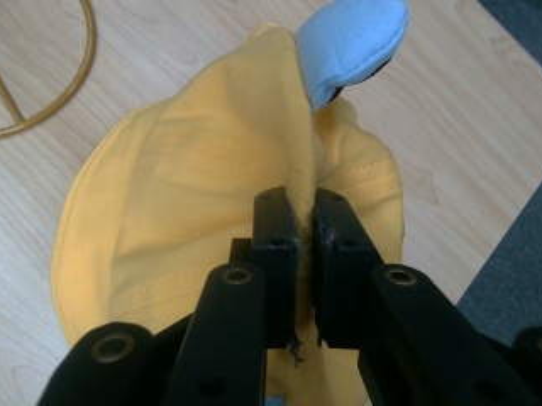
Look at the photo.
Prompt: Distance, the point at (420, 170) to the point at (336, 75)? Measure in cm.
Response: 22.2

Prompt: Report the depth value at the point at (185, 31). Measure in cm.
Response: 28.1

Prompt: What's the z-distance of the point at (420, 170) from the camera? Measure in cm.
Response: 31.1

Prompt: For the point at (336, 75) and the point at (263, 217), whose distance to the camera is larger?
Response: point at (336, 75)

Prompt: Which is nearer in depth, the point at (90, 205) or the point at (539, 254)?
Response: point at (90, 205)

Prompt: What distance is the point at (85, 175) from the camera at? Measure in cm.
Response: 23.6

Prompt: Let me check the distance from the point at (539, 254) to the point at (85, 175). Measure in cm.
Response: 132.1

